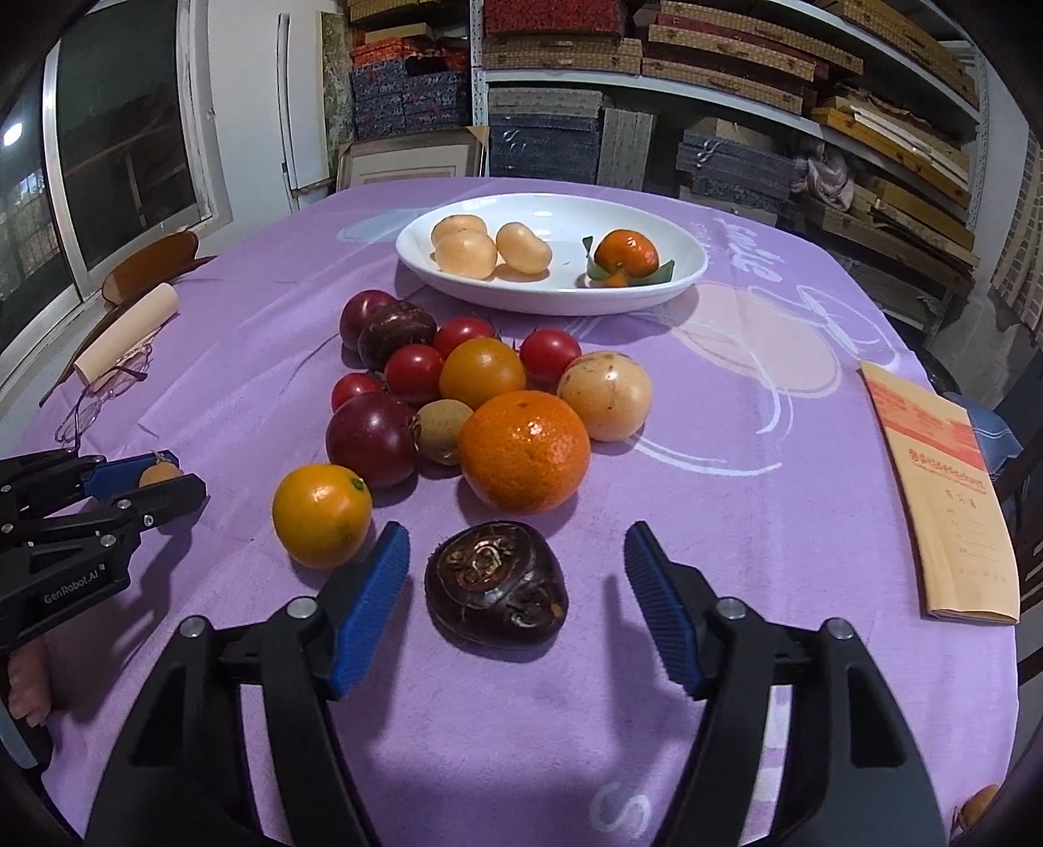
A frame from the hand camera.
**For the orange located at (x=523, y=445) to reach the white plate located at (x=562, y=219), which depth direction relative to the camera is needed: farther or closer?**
farther

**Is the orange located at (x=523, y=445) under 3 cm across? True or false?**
false

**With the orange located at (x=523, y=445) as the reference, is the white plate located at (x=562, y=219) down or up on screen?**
up

